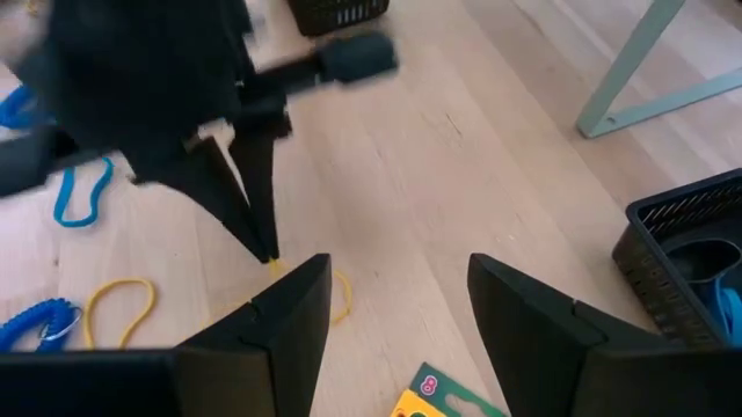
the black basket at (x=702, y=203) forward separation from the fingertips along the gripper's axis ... 11.3 cm
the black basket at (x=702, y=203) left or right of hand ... right
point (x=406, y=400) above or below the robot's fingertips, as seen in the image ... below
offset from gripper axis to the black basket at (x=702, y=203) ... right by 18.6 cm, down by 2.0 cm
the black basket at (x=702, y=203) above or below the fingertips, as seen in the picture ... above
